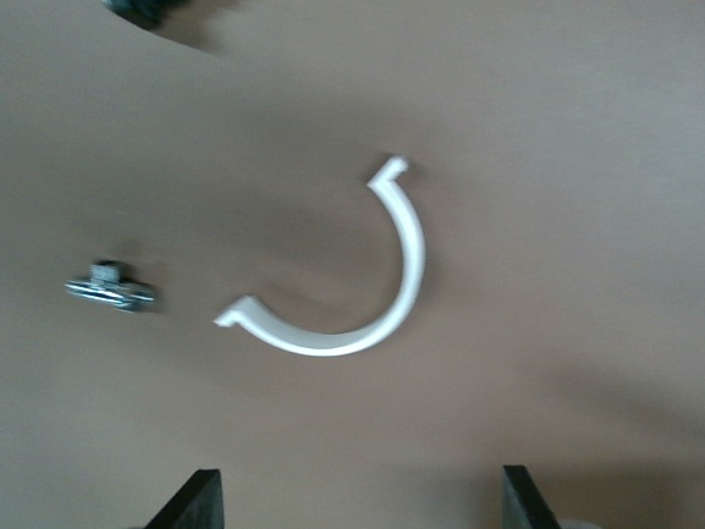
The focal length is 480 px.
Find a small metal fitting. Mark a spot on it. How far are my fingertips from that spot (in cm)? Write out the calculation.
Where the fingertips would meet: at (365, 477), depth ≈ 16.4 cm
Small metal fitting: at (106, 286), depth ≈ 38.7 cm
Ahead = object depth - fingertip depth = 38.7 - 16.4 = 22.3 cm
Right of the fingertips ≈ -22.7 cm
Down from the fingertips ≈ -7.2 cm
Total distance = √(ahead² + right² + down²) = √(22.3² + (-22.7)² + (-7.2)²) = 32.6 cm
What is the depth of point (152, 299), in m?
0.403
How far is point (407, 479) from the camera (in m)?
0.441
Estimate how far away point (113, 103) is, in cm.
34.4
